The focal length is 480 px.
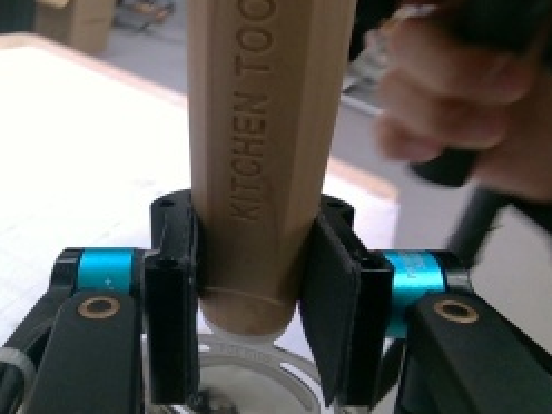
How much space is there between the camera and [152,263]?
76 millimetres

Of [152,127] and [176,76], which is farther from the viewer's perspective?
[176,76]

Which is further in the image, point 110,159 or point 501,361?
point 110,159

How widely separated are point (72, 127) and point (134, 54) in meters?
2.630

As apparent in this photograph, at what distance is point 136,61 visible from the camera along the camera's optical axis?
2.750m

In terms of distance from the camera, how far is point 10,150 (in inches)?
14.54

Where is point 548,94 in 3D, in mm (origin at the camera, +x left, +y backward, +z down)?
(-111, -218, -46)

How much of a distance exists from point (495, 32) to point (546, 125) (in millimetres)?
66

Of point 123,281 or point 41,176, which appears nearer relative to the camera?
point 123,281

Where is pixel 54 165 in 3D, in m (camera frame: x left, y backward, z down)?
(0.181, -0.373, -0.034)

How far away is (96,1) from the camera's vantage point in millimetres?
2465

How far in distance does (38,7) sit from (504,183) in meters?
2.663

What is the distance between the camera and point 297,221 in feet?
0.297

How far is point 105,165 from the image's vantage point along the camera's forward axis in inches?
15.82

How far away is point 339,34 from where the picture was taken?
2.95 inches

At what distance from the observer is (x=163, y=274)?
75 millimetres

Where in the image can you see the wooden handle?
(270, 110)

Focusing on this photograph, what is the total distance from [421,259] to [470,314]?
1.5 cm
